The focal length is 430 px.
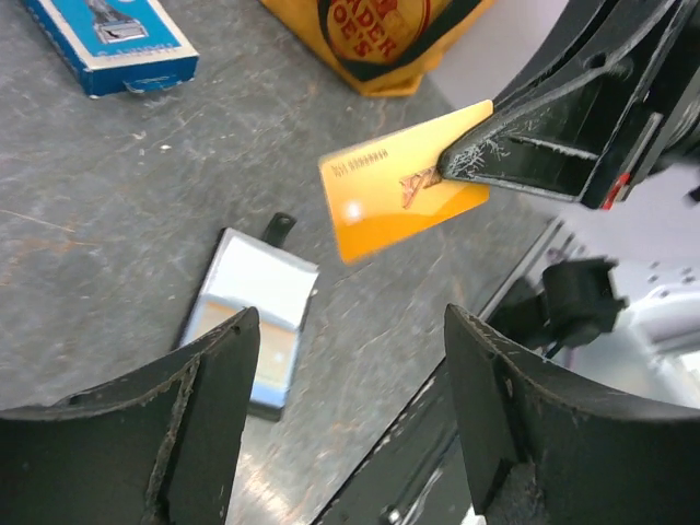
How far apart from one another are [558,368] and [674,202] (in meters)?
0.741

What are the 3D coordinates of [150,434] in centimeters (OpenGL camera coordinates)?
(-3.4, -2.8, -7.0)

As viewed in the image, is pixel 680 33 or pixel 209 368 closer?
pixel 209 368

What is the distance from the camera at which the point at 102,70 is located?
38.1 centimetres

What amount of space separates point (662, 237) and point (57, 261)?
82.0 cm

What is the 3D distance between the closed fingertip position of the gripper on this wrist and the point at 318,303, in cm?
29.0

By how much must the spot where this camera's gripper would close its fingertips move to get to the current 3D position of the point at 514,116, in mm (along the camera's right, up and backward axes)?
(72, 85, -39)

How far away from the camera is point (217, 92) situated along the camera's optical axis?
0.479 metres

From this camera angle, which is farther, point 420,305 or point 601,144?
point 420,305

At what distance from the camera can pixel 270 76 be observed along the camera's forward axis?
53.5 centimetres

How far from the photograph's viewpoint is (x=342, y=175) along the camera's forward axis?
174 millimetres

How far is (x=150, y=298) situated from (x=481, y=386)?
12.56 inches

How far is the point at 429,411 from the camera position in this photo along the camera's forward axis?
1.475ft

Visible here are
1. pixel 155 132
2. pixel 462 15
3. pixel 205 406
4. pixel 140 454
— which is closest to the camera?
pixel 140 454

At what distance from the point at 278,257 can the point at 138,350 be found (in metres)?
0.143

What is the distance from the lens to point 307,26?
22.48 inches

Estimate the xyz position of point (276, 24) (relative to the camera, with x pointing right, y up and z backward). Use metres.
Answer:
(-0.110, 0.327, -0.582)

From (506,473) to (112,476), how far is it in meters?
0.073

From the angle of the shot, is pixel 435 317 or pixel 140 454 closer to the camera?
pixel 140 454

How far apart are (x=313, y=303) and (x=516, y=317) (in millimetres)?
262

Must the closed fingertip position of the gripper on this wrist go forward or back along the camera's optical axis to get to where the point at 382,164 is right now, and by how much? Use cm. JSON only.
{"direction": "forward", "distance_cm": 3.0}

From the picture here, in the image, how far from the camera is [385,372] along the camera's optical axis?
17.47 inches

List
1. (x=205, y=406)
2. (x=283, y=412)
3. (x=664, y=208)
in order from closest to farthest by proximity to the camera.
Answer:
(x=205, y=406) → (x=283, y=412) → (x=664, y=208)

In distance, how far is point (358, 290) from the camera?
46.9 centimetres

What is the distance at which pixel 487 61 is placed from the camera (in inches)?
27.63

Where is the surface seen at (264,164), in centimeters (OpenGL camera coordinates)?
(-10.2, 10.9, -47.3)

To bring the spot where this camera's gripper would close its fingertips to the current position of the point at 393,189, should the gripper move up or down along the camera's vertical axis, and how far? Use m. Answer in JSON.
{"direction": "up", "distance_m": 0.052}
